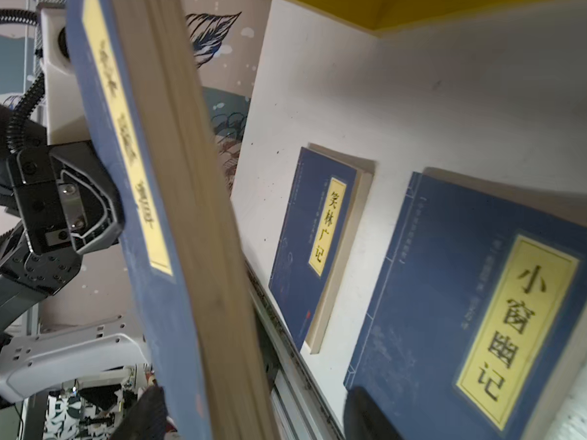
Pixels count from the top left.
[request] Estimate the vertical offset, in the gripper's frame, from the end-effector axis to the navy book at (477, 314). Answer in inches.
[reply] 1.9 inches down
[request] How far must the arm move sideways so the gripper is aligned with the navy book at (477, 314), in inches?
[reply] 5.1 inches right
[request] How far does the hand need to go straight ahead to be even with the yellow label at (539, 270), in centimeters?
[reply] 6.9 centimeters
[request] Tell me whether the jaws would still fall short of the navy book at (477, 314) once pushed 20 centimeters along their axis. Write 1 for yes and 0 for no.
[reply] 0
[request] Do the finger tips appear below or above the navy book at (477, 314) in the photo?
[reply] below
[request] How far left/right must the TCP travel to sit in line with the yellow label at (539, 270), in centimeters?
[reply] 14.1 centimeters right
